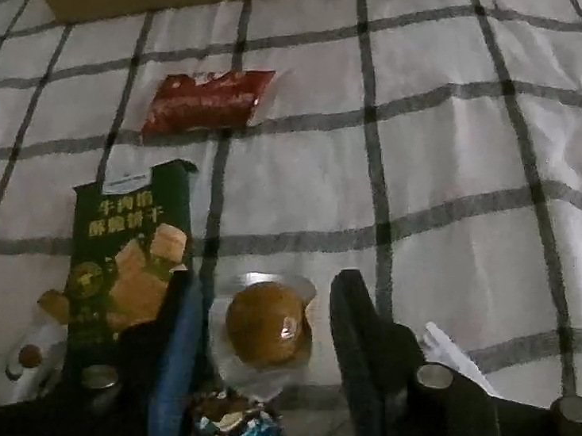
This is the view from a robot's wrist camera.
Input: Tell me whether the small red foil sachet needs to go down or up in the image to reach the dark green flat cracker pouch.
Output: Down
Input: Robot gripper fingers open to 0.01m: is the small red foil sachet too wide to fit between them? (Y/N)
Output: Y
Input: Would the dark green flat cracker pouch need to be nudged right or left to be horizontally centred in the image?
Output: Right
